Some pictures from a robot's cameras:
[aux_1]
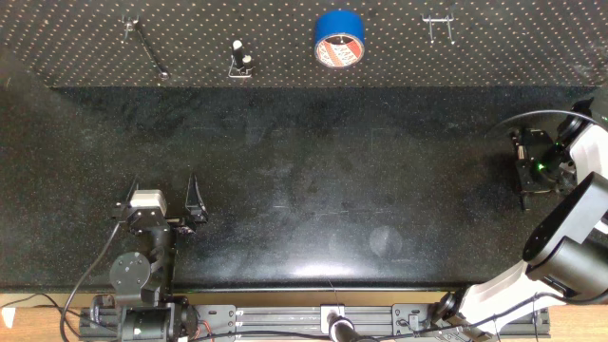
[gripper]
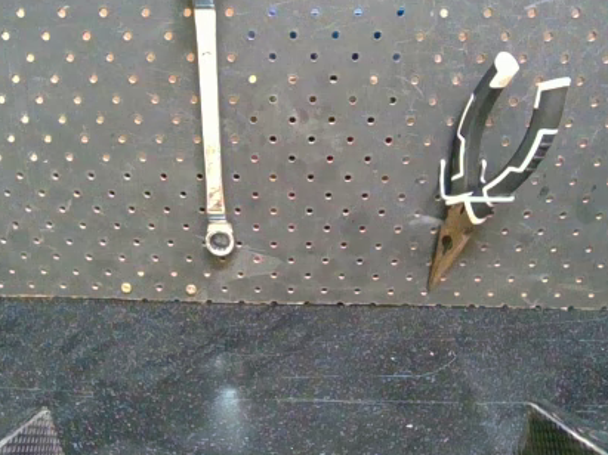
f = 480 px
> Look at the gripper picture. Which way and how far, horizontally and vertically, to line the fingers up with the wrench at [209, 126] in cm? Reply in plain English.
Move 6.0 centimetres to the left and 1.2 centimetres up to align with the wrench at [209, 126].
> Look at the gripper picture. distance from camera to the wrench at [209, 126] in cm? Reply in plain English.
Roughly 31.4 centimetres.
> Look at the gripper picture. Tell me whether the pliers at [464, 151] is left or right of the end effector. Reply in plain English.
That's right.
